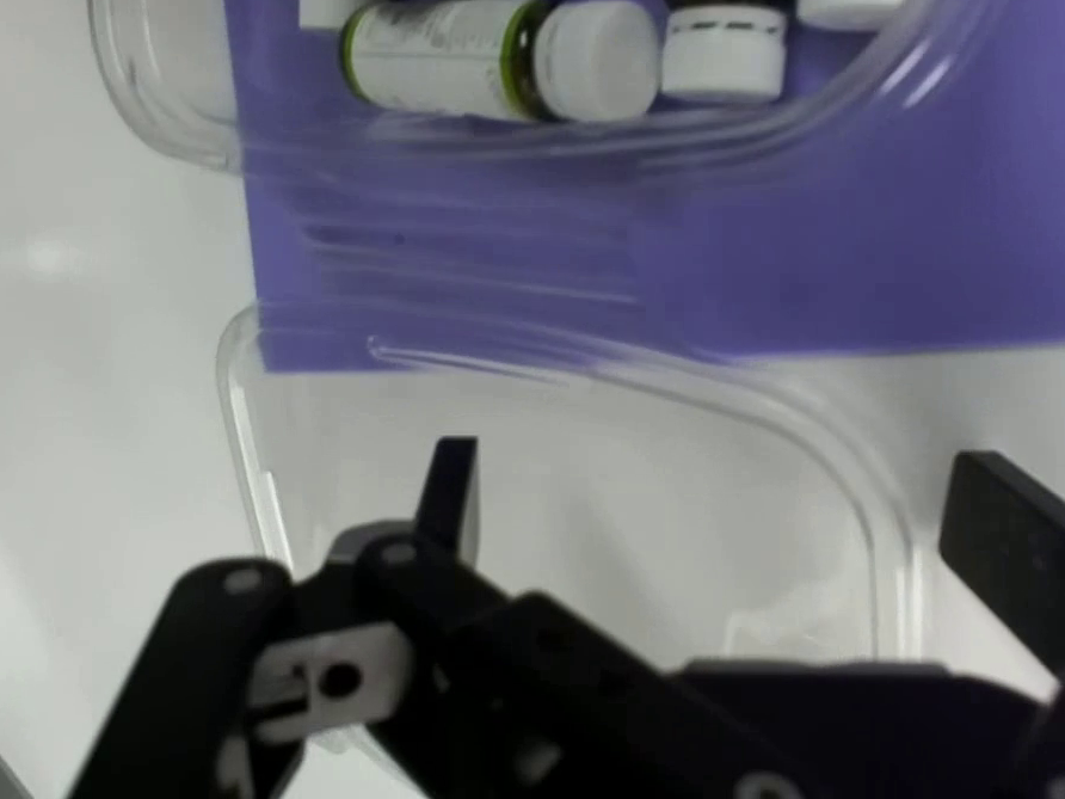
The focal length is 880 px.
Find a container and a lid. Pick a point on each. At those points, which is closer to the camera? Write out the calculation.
Container: pixel (690, 502), depth ≈ 19.5 cm
Lid: pixel (722, 54), depth ≈ 15.3 cm
Comparison: 15.3 < 19.5
Closer to the camera: lid
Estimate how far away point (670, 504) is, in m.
0.198
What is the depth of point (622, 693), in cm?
8.4
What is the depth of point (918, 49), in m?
0.156
